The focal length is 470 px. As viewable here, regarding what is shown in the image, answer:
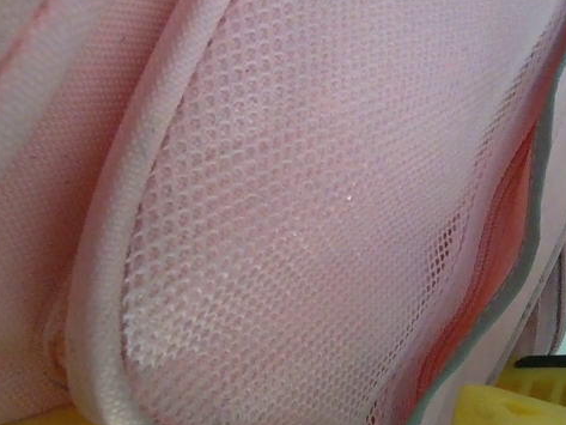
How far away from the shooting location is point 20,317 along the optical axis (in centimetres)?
6.7

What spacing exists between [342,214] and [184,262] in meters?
0.030

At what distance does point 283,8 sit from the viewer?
7.3cm

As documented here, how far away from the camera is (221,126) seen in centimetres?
7.0

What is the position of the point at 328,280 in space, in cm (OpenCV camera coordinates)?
(0.8, 1.3, 8.7)

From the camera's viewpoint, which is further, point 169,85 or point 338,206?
point 338,206

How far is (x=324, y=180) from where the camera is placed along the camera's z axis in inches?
3.25

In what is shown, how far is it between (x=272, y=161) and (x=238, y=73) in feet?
0.047

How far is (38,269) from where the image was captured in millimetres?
68

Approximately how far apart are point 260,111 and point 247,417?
5.4 centimetres

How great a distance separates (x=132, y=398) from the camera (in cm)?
7.0

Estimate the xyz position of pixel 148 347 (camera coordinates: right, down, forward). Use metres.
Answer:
(-0.020, 0.021, 0.071)

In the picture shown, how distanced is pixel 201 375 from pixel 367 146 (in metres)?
0.050

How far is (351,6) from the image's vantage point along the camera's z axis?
80mm

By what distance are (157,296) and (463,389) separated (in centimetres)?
5.9

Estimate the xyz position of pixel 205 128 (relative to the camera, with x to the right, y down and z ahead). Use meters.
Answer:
(-0.011, -0.012, 0.068)

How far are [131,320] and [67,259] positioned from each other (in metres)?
0.013

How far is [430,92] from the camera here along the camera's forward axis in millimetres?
96

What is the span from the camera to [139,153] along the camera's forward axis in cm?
6.3
